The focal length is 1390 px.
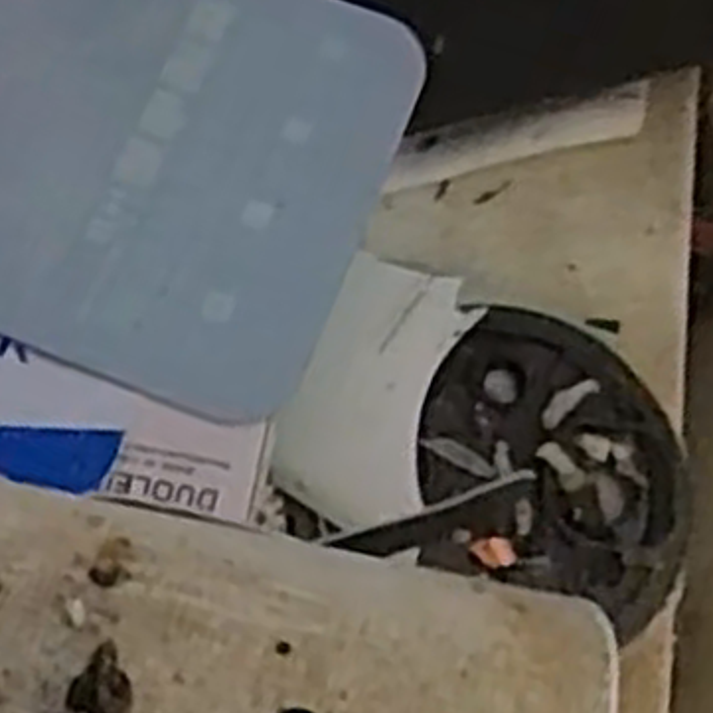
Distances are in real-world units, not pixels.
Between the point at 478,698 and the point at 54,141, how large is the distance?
117 millimetres

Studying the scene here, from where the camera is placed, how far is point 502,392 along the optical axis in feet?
0.779

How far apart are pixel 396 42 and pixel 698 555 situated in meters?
0.197

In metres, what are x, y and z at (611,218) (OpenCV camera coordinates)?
(0.046, -0.026, 0.259)

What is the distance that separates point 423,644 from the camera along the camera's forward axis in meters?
0.147

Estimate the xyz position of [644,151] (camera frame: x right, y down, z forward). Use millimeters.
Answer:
(53, -39, 264)

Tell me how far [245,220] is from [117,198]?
0.021 metres

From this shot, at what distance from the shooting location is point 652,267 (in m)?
0.256

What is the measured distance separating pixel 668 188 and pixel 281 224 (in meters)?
0.082

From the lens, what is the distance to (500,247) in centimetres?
25.4

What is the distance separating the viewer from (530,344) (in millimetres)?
240

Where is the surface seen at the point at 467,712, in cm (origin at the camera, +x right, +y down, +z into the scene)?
(1.1, 3.5, 14.6)

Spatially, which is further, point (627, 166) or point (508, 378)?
point (627, 166)

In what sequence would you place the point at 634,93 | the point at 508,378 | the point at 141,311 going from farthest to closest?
the point at 634,93, the point at 508,378, the point at 141,311

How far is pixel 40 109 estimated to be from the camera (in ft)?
0.725

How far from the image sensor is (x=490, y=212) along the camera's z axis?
10.07 inches

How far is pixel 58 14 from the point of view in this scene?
0.228 meters

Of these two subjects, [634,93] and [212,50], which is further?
[634,93]

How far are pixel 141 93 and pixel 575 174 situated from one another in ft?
0.277

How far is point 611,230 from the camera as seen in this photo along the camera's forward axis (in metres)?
0.258

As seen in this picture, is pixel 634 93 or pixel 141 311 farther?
pixel 634 93

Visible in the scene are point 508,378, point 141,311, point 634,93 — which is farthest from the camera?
point 634,93

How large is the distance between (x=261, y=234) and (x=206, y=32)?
3.8 centimetres
